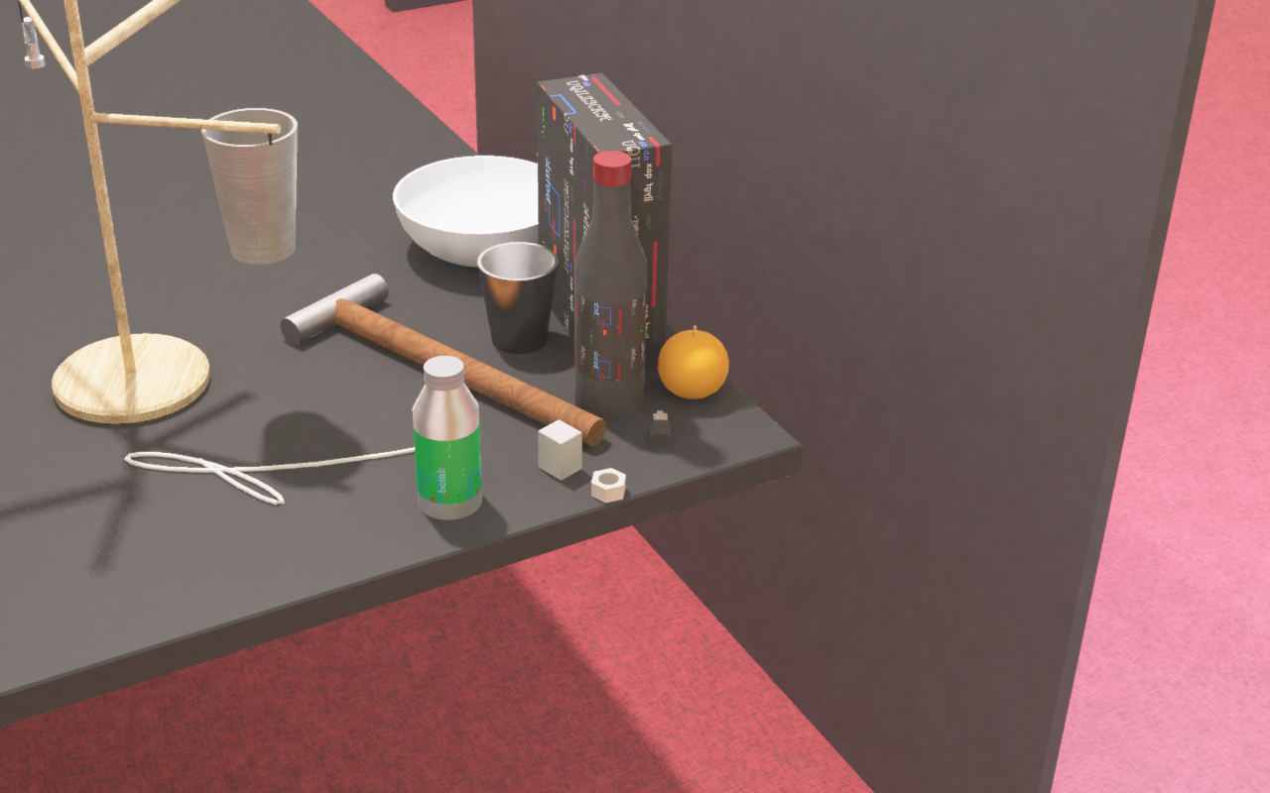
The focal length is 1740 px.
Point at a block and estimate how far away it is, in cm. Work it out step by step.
Location: (560, 449)
Edges: (560, 420), (560, 479)
Size in the image = 479 - 420 = 59 px
True size ≈ 4.7 cm
Distance from the camera = focal length * true size / size in the image = 1740 * 4.7 / 59 = 138.6 cm
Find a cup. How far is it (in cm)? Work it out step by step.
Location: (256, 184)
Edges: (249, 108), (249, 263)
Size in the image = 263 - 108 = 155 px
True size ≈ 12.4 cm
Distance from the camera = focal length * true size / size in the image = 1740 * 12.4 / 155 = 139.2 cm
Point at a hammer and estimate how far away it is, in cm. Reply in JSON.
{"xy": [422, 348], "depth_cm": 153.2}
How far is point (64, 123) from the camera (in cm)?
197.4
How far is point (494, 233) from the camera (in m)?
1.635
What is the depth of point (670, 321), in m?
2.406
